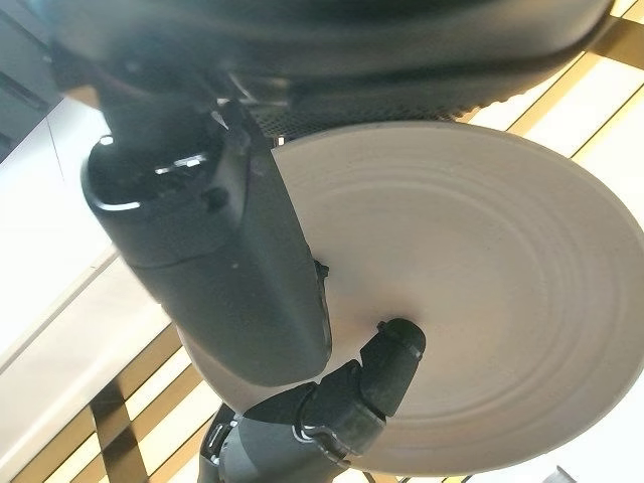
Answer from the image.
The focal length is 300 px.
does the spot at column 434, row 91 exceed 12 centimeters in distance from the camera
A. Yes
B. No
B. No
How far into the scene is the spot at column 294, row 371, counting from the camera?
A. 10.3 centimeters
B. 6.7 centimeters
B. 6.7 centimeters
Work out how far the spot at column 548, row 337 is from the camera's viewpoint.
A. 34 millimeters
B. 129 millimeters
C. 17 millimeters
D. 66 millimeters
B. 129 millimeters
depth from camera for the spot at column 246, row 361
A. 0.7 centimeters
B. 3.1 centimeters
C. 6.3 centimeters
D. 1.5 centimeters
C. 6.3 centimeters
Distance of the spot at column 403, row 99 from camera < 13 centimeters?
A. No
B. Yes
B. Yes
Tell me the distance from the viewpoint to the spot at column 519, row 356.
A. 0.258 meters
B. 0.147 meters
B. 0.147 meters
